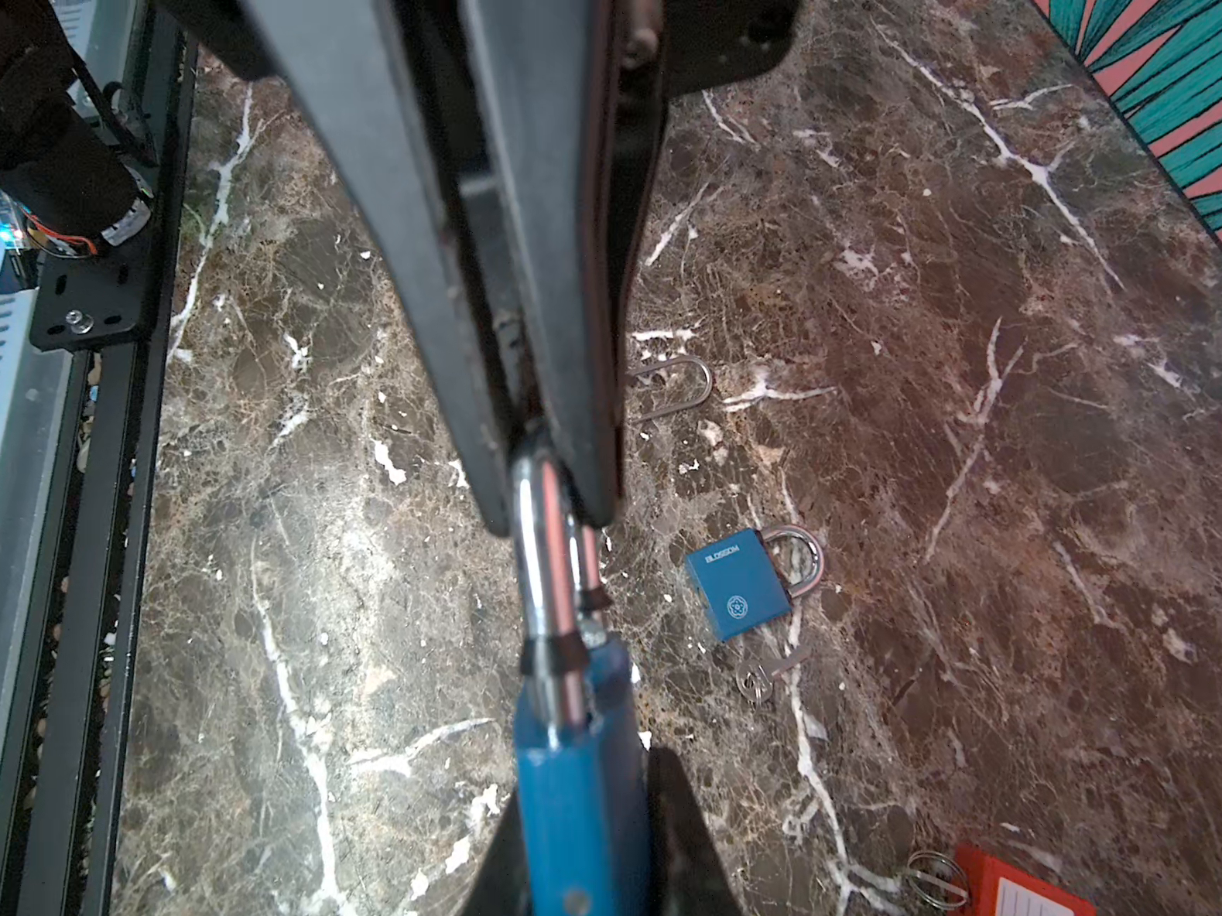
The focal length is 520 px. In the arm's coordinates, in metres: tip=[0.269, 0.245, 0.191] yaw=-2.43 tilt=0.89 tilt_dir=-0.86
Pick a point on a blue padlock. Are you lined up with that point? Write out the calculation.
Blue padlock: pixel (735, 578)
Where the gripper would land if lowered vertically: (587, 777)
Error right in the image ≈ 0.077 m
Error up in the image ≈ 0.074 m
Image right, in the arm's axes = (cos(yaw), sin(yaw)) = (cos(-2.43), sin(-2.43)) = (-0.757, -0.653)
Image up, in the arm's axes = (-sin(yaw), cos(yaw)) = (0.653, -0.757)
Move = error right * image right + error up * image up = 0.077 * (-0.757, -0.653) + 0.074 * (0.653, -0.757) = (-0.010, -0.106) m
New position = tip + move = (0.269, 0.245) + (-0.010, -0.106) = (0.259, 0.139) m
Distance to move = sqrt((-0.010)^2 + (-0.106)^2) = 0.106 m
Lined up (within 0.02 m)? 0.106 >= 0.02, so no
